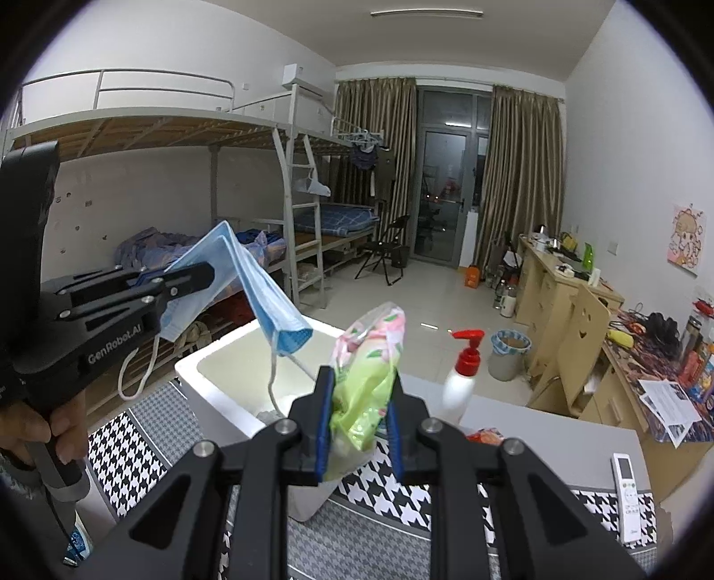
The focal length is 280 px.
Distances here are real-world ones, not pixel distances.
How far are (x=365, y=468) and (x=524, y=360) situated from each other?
1892 millimetres

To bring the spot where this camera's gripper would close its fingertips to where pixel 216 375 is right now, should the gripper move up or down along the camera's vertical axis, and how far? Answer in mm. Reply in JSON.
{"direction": "down", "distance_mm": 45}

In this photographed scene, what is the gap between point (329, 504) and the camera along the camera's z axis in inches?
10.38

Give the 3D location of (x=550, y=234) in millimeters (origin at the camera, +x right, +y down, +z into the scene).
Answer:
(2442, -879, 2757)

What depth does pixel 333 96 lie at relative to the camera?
10.758 ft

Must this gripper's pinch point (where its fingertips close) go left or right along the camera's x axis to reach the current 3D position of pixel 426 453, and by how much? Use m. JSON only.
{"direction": "right", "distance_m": 0.019}

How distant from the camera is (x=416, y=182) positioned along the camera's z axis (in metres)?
3.472

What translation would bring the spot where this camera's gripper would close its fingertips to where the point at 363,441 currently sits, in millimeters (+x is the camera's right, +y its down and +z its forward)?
(1, 11, -43)

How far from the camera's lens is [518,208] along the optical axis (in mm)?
2884

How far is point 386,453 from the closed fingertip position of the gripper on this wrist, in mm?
275

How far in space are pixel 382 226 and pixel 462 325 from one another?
2041mm

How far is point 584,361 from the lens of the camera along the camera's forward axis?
0.752 m

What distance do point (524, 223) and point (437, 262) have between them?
4.576 feet

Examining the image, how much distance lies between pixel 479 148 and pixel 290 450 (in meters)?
3.968

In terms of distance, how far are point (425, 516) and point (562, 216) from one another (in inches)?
145.02

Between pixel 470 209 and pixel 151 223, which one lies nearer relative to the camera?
pixel 151 223

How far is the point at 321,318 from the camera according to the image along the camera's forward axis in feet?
7.197

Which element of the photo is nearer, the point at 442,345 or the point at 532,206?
the point at 442,345

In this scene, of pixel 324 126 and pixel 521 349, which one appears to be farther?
pixel 324 126

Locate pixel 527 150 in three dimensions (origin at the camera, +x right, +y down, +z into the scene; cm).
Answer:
(214.6, -195.0, 255.9)

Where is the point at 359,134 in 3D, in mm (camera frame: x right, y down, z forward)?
(22, -1896, 2629)

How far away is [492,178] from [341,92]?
100.84 inches

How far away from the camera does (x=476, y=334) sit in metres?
0.271

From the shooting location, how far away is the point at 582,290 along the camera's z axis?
35.02 inches

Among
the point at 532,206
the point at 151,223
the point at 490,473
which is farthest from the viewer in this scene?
the point at 532,206

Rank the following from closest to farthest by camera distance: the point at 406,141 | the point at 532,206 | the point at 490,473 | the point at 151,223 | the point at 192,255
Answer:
the point at 490,473 → the point at 192,255 → the point at 151,223 → the point at 532,206 → the point at 406,141

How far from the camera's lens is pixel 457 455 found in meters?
0.063
